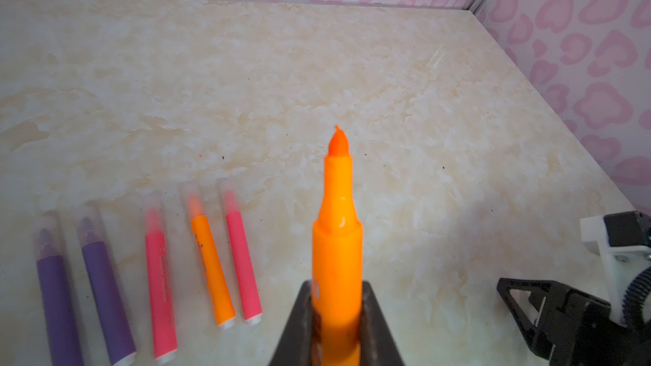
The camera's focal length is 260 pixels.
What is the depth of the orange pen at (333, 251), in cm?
7.3
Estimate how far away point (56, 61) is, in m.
0.30
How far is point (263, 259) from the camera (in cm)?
26.2
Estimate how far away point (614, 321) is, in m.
0.21
